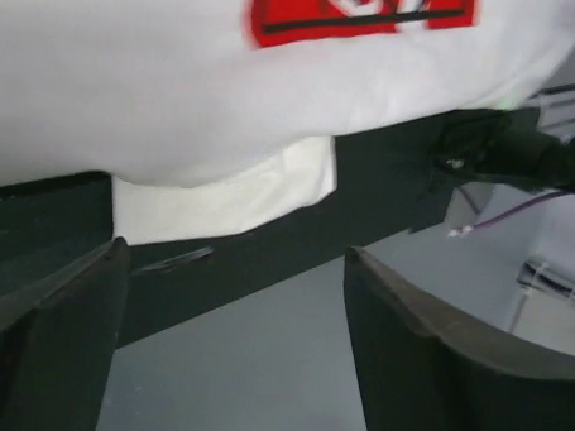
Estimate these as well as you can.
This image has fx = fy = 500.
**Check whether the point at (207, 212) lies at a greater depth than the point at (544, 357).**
yes

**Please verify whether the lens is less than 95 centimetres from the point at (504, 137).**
yes

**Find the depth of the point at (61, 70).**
about 22.2 centimetres

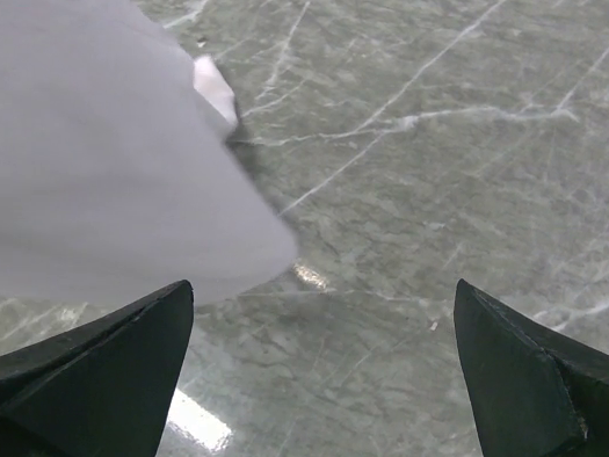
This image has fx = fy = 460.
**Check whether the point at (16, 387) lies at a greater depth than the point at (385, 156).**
no

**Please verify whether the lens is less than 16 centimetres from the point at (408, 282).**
no

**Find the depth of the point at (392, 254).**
about 37.4 centimetres

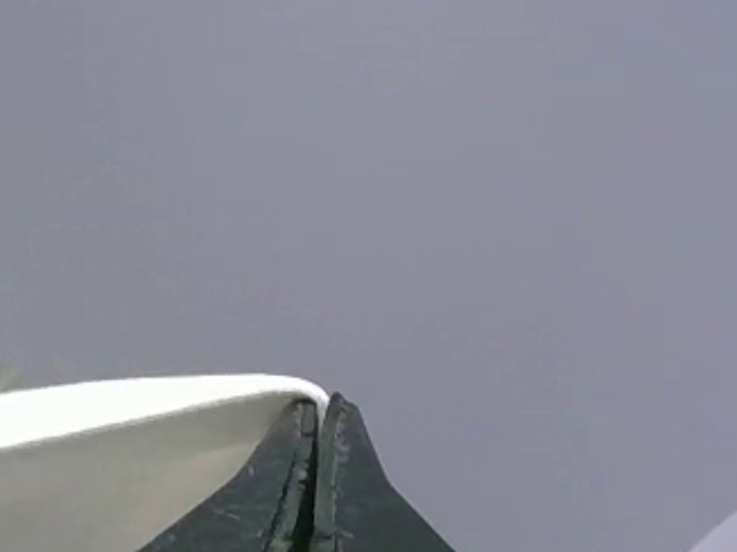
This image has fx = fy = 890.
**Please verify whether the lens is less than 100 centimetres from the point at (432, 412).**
yes

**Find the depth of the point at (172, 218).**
about 78.2 centimetres

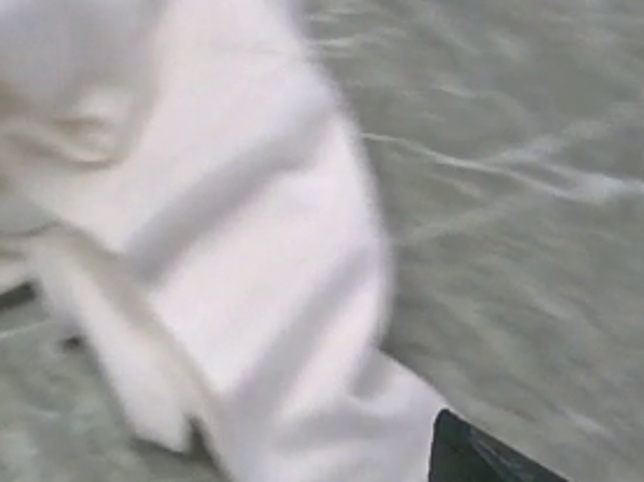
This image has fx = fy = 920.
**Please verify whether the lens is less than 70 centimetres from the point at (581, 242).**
yes

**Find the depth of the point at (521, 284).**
about 38.6 centimetres

